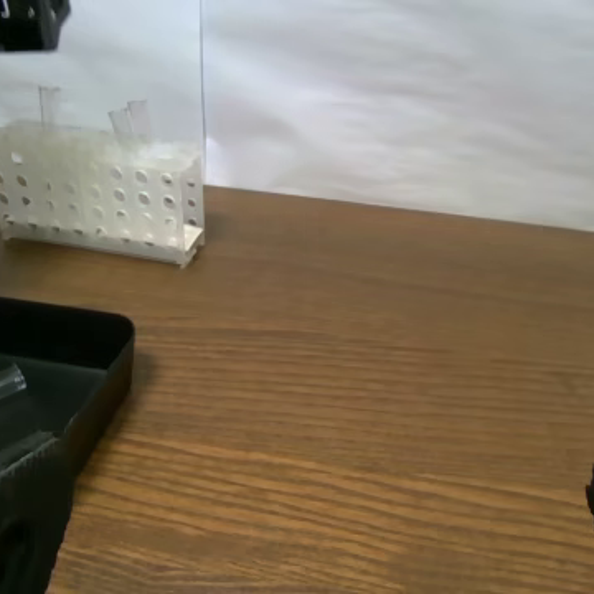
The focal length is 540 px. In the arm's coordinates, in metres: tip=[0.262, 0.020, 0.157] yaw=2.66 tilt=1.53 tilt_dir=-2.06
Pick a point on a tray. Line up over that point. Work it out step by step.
Tray: at (101, 337)
Going straight down, the gripper lands: below the image
Gap right in the image ≈ -0.139 m
Gap up in the image ≈ 0.215 m
Image right, in the arm's axes = (cos(yaw), sin(yaw)) = (cos(2.66), sin(2.66)) = (-0.886, 0.463)
Image up, in the arm's axes = (-sin(yaw), cos(yaw)) = (-0.463, -0.886)
Move = gap right × image right + gap up × image up = -0.139 × (-0.886, 0.463) + 0.215 × (-0.463, -0.886) = (0.024, -0.255) m
Goal = tip + move = (0.262, 0.020) + (0.024, -0.255) = (0.286, -0.235) m
Distance to move = √(0.024² + (-0.255)²) = 0.256 m
Lined up before the move (within 0.02 m)? 0.256 ≥ 0.02, so no
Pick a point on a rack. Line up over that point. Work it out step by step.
Rack: at (94, 197)
Going straight down, the gripper lands: below the image
Gap right in the image ≈ -0.201 m
Gap up in the image ≈ 0.377 m
Image right, in the arm's axes = (cos(yaw), sin(yaw)) = (cos(2.66), sin(2.66)) = (-0.886, 0.463)
Image up, in the arm's axes = (-sin(yaw), cos(yaw)) = (-0.463, -0.886)
Move = gap right × image right + gap up × image up = -0.201 × (-0.886, 0.463) + 0.377 × (-0.463, -0.886) = (0.004, -0.427) m
Goal = tip + move = (0.262, 0.020) + (0.004, -0.427) = (0.266, -0.407) m
Distance to move = √(0.004² + (-0.427)²) = 0.427 m
Lined up before the move (within 0.02 m)? 0.427 ≥ 0.02, so no
